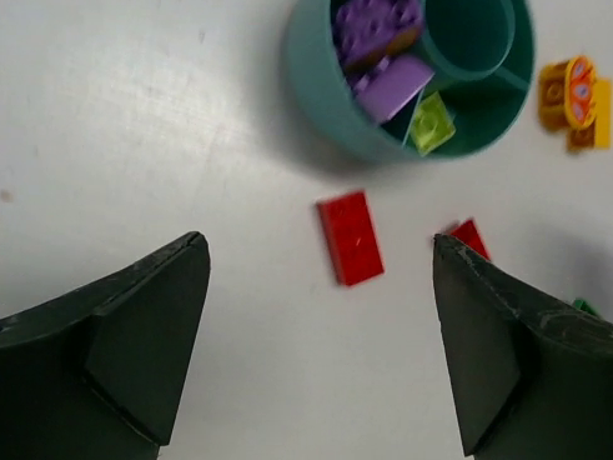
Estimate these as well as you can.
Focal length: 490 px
Is the purple brick @ column 377, row 23 left or right of the robot hand?
Answer:
Right.
Distance of the lime green lego @ column 433, row 129 from the gripper fingertips? No need to be exact.
Answer:
21 cm.
Checking: how far is the purple brick @ column 377, row 23 from my camera right now? No need to be exact.
Answer:
25 cm.
How far am I from the red lego @ column 347, row 223, measured at the fingertips? No need to be exact.
Answer:
20 cm.
